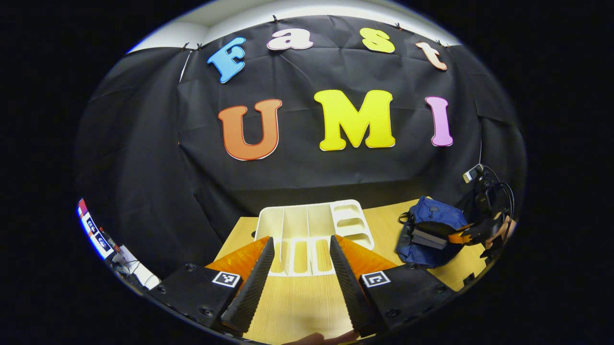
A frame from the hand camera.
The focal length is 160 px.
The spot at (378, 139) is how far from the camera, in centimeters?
55.2 cm

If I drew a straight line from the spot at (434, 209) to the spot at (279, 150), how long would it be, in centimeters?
70.0 cm

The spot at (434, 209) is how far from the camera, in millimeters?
445 mm

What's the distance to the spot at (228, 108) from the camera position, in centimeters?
50.9 cm

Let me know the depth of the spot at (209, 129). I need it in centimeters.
53.2 cm

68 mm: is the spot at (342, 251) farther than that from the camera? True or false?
true

